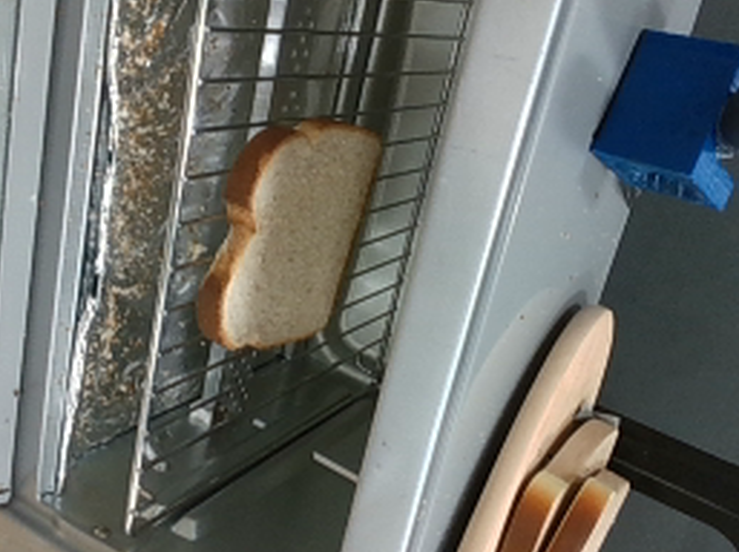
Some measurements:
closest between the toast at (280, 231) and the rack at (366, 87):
toast
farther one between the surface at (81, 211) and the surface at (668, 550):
surface at (668, 550)
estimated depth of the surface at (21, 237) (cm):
34.2
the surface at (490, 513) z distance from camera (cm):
34.9
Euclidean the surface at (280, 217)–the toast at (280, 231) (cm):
0.7
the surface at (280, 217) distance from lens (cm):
35.4
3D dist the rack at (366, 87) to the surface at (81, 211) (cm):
19.6
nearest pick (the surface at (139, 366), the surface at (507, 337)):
surface at (507, 337)
